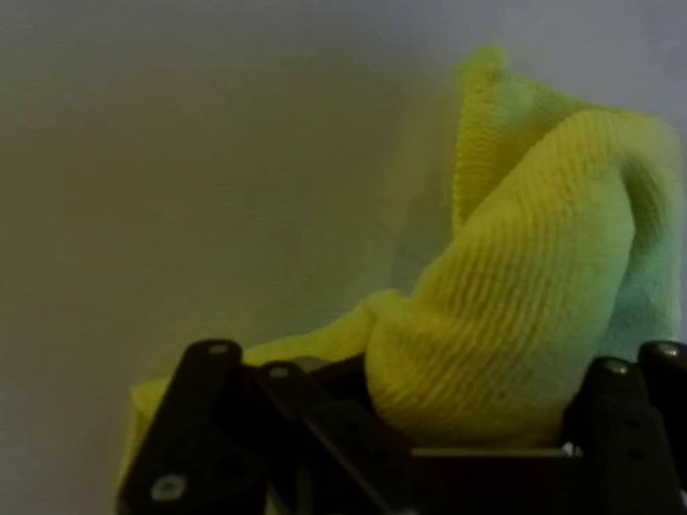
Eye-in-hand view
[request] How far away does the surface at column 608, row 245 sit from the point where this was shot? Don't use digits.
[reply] Five inches.
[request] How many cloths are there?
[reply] Just one
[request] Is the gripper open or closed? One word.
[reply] Open
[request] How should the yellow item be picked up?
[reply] Pinch a raised fold
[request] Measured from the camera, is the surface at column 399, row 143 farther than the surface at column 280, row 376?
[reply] Yes.
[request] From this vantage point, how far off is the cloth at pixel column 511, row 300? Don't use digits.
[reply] Four inches.
